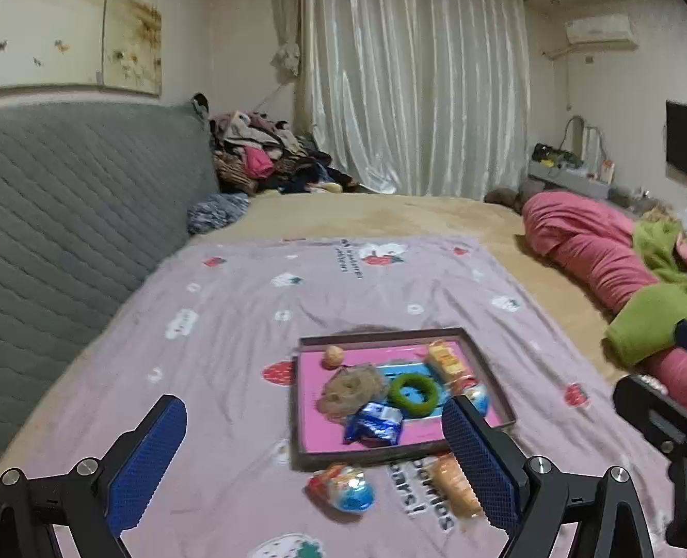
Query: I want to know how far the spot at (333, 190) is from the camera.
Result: ~199.4 centimetres
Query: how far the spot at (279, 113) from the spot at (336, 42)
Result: ~80.0 centimetres
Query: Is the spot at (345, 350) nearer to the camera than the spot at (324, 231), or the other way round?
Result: the spot at (345, 350)
